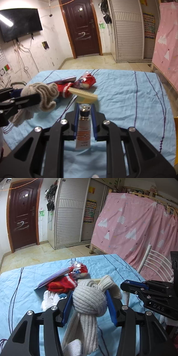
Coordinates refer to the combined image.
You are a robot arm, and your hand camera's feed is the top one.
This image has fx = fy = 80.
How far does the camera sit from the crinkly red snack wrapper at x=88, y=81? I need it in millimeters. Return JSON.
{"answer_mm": 241}

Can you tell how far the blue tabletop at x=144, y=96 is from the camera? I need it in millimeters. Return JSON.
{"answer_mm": 193}

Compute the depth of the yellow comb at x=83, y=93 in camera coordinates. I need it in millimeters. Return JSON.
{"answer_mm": 198}

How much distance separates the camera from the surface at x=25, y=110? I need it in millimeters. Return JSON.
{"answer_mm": 118}

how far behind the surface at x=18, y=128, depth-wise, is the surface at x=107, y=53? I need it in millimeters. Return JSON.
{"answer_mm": 2189}

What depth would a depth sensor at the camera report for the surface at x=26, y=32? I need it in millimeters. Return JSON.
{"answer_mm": 818}

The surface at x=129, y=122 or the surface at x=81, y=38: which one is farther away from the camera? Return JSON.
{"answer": "surface at x=81, y=38"}

